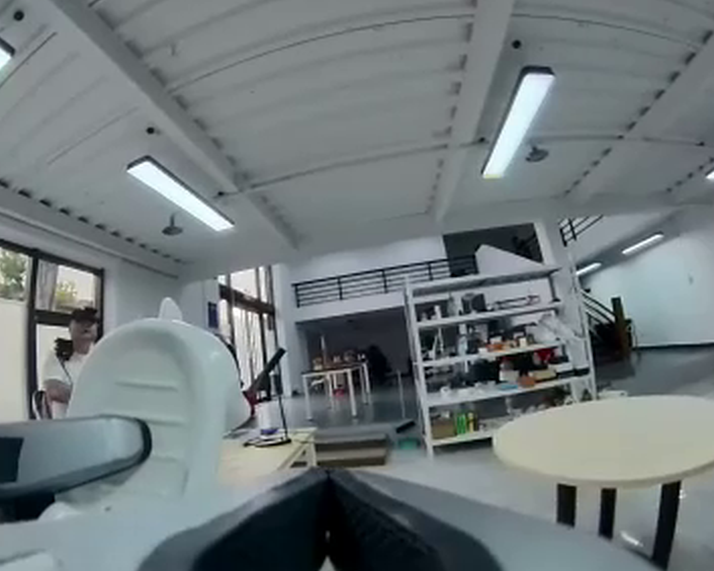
Q1. From where this photo was taken, how far away is pixel column 49, row 329?
[A] 2.2 meters [B] 11.6 meters [C] 6.7 meters [D] 3.8 meters
A1. A

Q2. What distance is there between pixel column 520, row 82 and the soap dish near column 156, row 391?
[A] 1.3 meters [B] 2.1 meters [C] 0.8 meters [D] 3.5 meters
A2. B

Q3. Can you tell how far pixel column 587, row 381 is from the camera?
[A] 2.9 meters [B] 1.4 meters [C] 1.0 meters [D] 2.0 meters
A3. A

Q4. How far does the camera sit from pixel column 330, row 142?
[A] 1.1 meters [B] 0.2 meters [C] 2.4 meters [D] 0.5 meters
A4. C

Q5. Are the camera and pixel column 528, row 92 separated by more than 1 meter?
[A] No [B] Yes
A5. B

Q6. Estimate how far from the lens pixel column 328, row 138 is.
[A] 0.5 meters [B] 2.4 meters [C] 1.1 meters
A6. B

Q7. please estimate depth for pixel column 520, row 82
[A] 1.5 meters [B] 0.8 meters [C] 0.4 meters
A7. A

